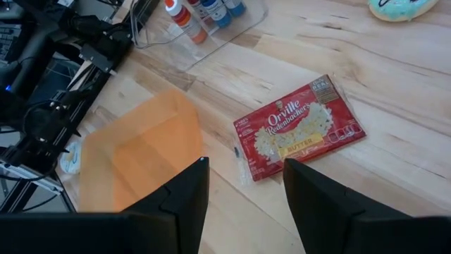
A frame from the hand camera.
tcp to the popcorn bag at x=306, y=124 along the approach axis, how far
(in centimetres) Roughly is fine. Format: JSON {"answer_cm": 21}
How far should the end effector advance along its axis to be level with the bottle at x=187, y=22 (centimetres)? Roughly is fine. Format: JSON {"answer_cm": 40}
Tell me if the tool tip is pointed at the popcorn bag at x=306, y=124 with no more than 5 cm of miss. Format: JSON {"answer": false}
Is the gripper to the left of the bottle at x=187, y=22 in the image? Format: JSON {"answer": false}
